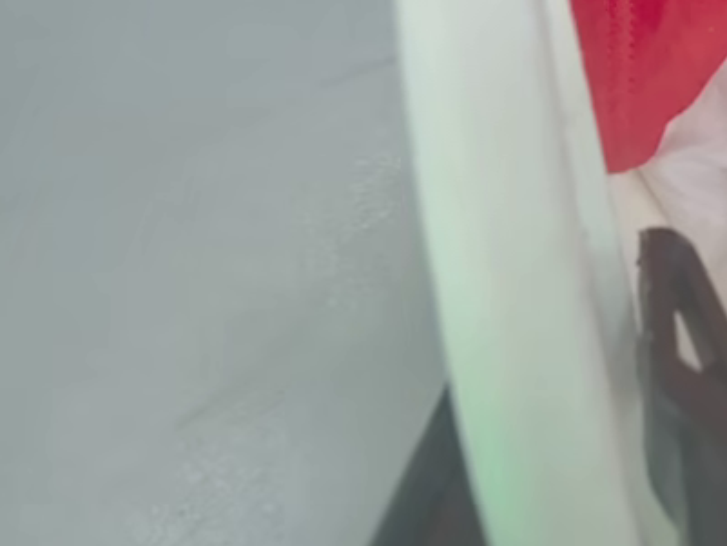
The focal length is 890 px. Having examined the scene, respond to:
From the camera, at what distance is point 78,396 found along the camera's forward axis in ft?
0.85

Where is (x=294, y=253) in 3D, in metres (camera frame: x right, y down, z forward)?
(-0.017, -0.006, 0.249)

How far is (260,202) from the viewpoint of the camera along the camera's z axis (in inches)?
9.81

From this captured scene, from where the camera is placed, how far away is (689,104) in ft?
0.64

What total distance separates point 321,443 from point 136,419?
0.05m

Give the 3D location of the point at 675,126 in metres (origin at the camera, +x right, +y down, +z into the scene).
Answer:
(0.075, -0.036, 0.210)

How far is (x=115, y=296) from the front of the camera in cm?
25.6

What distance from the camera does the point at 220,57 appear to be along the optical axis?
0.25 m

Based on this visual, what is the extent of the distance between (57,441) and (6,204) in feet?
0.20

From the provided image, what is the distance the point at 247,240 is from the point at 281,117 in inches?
1.31

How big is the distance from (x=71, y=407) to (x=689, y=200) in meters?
0.17

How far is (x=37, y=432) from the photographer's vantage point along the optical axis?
26.0 centimetres

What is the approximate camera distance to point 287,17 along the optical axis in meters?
0.24

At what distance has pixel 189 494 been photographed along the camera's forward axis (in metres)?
0.26

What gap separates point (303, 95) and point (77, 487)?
0.12 m

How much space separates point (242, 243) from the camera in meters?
0.25

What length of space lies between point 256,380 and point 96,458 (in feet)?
0.14

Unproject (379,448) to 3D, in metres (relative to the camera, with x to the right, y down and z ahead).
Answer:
(0.005, 0.046, 0.250)
